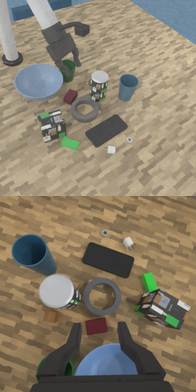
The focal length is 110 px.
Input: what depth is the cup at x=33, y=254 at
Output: 29.2 centimeters
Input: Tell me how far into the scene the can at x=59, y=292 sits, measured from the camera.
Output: 20.1 centimeters
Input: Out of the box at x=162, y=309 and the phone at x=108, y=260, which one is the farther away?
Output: The phone
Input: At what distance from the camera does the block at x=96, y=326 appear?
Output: 28.6 centimeters
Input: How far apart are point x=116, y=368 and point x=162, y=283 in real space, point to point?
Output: 28.6 centimeters
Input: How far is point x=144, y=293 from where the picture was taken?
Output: 33.4 centimeters
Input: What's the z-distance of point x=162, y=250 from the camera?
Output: 35.8 centimeters
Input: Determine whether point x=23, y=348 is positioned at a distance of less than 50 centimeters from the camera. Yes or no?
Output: Yes
